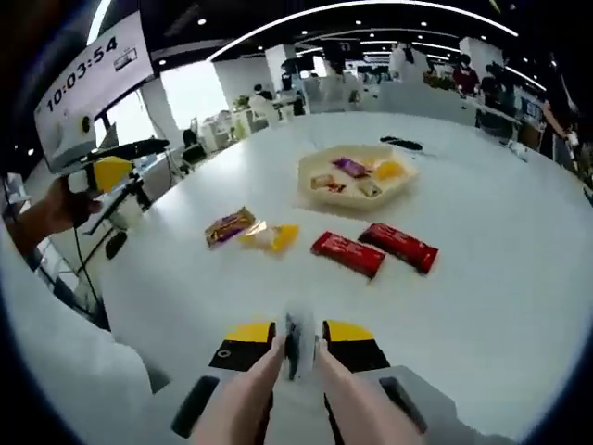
- The point at (253, 327) nearer to the lens than the point at (366, 128)?
- yep
- Pick the nearer of the point at (309, 287) and the point at (346, 75).
- the point at (309, 287)
- Any idea how far the point at (309, 287) is from the point at (346, 75)?
- 223.8 centimetres
- am i right that the point at (387, 306) is further from camera than the point at (251, 86)
- nope
- please estimate depth for the point at (243, 126)
- 352.4 centimetres
- What's the as-the-crow-flies distance from the point at (243, 126) to the point at (253, 327)?
- 422.2 centimetres
- Any idea how far the point at (251, 86) is from the point at (366, 128)?
- 622.1 centimetres
